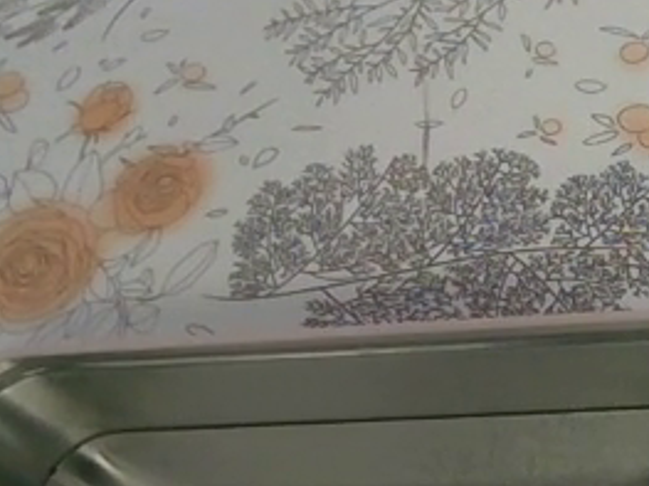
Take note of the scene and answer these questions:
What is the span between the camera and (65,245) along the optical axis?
1.046ft

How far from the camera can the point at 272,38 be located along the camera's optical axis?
34.2 cm

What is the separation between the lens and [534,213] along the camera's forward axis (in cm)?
28.7

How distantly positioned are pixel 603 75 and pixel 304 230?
9.7cm

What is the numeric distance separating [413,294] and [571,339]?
7.9 cm

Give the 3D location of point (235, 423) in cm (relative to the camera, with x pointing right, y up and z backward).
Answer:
(-2.0, -4.2, -25.4)

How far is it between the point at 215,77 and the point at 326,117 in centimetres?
4.1

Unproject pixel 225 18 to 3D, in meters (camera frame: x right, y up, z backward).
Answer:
(-0.031, 0.073, -0.351)

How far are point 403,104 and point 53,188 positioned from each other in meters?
0.108

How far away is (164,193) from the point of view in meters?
0.320

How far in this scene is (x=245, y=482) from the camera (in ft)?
0.873

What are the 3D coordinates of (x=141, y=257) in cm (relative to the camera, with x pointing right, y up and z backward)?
(-5.1, -0.4, -31.0)

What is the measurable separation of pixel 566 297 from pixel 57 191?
0.156 metres

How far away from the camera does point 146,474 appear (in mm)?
272

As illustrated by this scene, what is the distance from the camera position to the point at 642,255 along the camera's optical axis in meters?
0.272

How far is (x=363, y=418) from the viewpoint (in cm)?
24.9

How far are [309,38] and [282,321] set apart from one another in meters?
0.099

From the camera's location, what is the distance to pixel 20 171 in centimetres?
33.8
